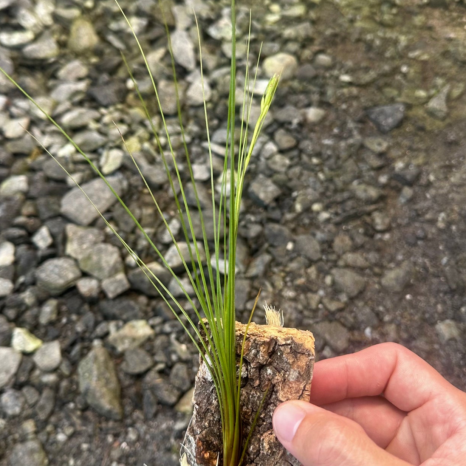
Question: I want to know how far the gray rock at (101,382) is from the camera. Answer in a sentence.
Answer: In this image, the depth of the gray rock at (101,382) is roughly 40.6 cm.

